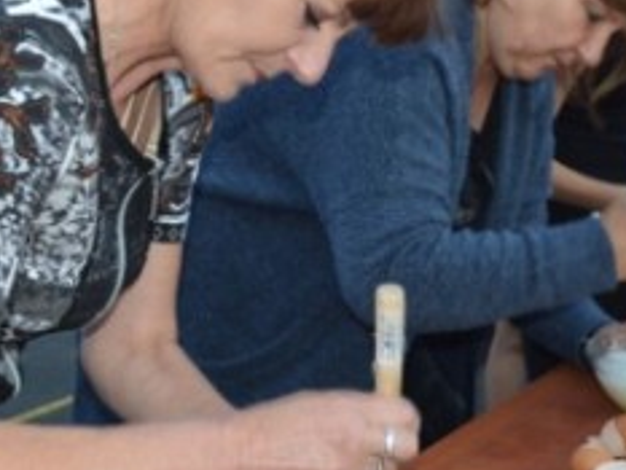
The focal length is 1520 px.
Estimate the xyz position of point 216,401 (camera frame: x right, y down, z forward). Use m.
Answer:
(-0.11, 0.18, 1.68)

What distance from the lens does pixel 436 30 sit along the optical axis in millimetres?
1727

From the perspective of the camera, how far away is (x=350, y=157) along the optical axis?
1772 mm

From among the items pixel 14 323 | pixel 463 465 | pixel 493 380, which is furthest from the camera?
pixel 493 380

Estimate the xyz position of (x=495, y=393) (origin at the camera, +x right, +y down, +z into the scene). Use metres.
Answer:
(0.39, 0.34, 3.25)

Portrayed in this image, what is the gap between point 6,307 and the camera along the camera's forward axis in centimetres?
118

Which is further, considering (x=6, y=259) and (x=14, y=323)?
(x=14, y=323)

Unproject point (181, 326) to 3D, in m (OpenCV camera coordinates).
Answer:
(-0.18, 0.12, 2.08)

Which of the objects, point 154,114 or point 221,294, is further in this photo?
point 221,294

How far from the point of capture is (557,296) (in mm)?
1898

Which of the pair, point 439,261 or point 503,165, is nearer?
point 439,261

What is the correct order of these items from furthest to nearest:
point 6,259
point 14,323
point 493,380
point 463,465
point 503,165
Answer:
point 493,380
point 503,165
point 463,465
point 14,323
point 6,259

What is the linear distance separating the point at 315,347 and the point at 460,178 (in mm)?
296

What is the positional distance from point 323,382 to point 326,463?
2.62 ft

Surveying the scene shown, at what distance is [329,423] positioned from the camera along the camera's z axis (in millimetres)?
1243

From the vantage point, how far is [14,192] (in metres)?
1.17

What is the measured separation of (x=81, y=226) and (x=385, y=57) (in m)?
0.58

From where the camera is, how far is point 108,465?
1191 millimetres

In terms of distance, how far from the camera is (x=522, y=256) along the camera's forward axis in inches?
73.9

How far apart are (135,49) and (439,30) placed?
20.9 inches

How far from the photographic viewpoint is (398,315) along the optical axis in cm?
126

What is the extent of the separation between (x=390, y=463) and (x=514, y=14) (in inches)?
38.0

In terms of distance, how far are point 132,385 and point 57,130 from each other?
1.84 ft
